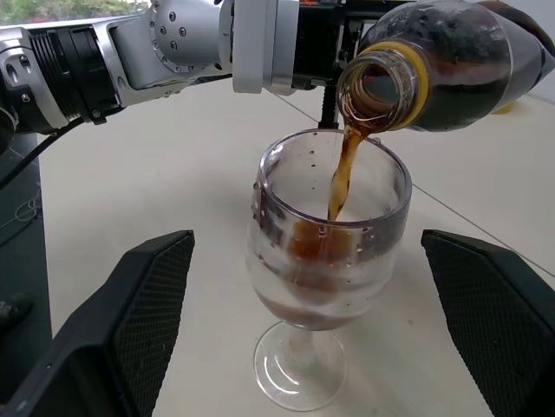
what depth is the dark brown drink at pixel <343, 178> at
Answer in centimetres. The camera is 14.4 centimetres from the dark brown drink at pixel <343, 178>.
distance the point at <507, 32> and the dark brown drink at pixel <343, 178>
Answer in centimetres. Around 8.8 centimetres.
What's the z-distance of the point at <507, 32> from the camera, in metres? It's roughly 0.136 metres from the lens.
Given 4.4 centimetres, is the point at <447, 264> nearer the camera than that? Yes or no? No.
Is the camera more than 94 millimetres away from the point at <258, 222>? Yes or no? Yes.
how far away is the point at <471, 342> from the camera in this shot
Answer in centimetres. Roughly 7.9 centimetres.
